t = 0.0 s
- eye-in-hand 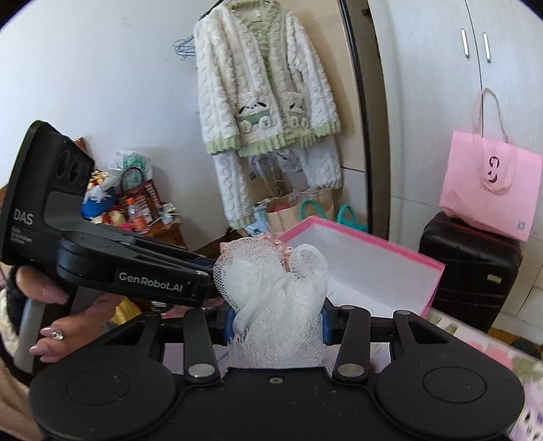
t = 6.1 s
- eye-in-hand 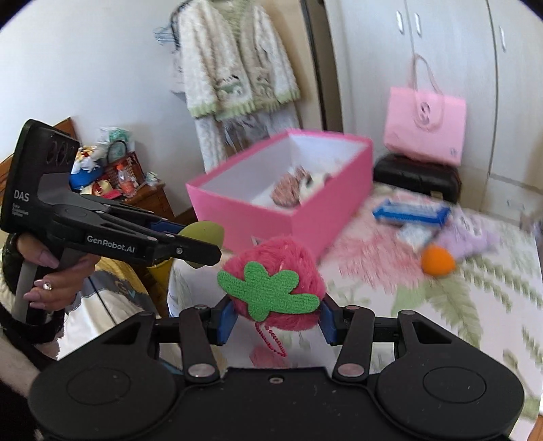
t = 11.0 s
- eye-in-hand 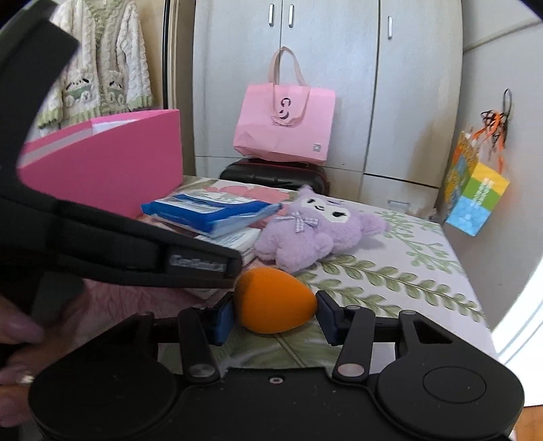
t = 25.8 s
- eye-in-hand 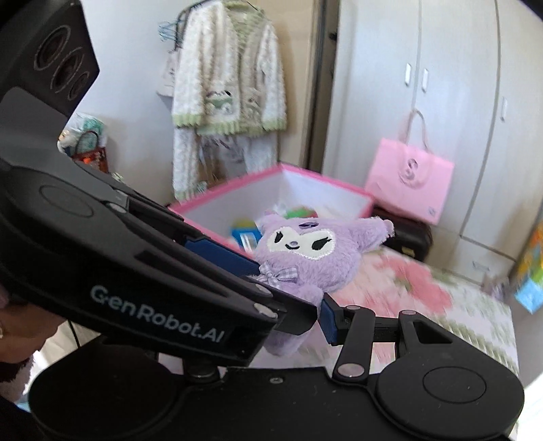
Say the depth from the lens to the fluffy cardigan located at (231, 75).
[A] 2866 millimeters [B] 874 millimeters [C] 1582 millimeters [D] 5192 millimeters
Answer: [B] 874 millimeters
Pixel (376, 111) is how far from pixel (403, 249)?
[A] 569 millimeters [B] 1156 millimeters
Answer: [A] 569 millimeters
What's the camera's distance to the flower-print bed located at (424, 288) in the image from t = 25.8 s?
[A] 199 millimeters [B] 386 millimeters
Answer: [B] 386 millimeters
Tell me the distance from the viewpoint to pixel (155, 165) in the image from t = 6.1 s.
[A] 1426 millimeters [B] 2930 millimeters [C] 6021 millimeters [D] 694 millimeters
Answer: [A] 1426 millimeters
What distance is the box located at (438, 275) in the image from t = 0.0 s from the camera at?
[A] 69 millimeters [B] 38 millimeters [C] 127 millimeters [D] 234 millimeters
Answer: [D] 234 millimeters
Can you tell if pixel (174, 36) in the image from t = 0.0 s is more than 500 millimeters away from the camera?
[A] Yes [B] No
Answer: [A] Yes
